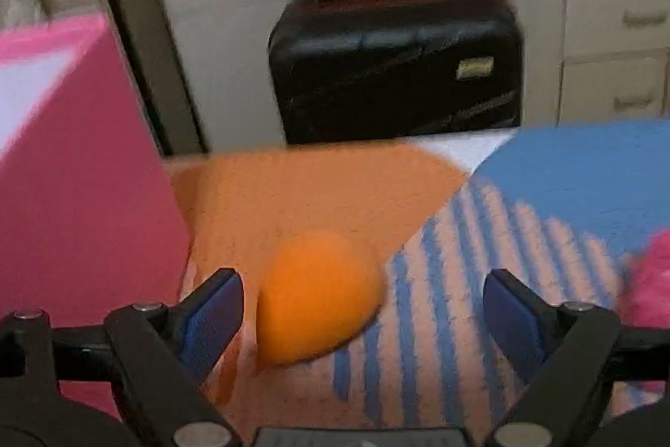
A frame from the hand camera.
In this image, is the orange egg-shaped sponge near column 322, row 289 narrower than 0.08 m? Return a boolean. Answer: True
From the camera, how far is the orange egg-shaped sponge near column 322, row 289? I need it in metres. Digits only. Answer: 0.174
